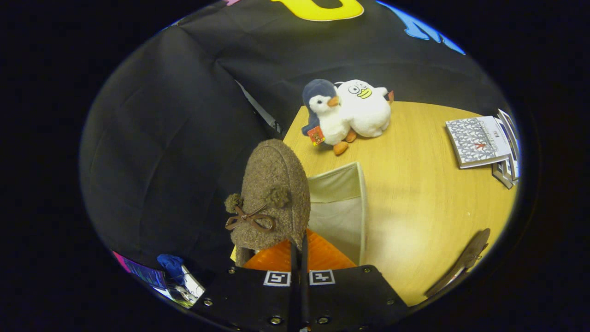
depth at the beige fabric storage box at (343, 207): 340 millimetres
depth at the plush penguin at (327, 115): 365 millimetres
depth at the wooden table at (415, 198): 279 millimetres
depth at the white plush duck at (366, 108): 334 millimetres
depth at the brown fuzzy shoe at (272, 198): 119 millimetres
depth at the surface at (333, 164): 446 millimetres
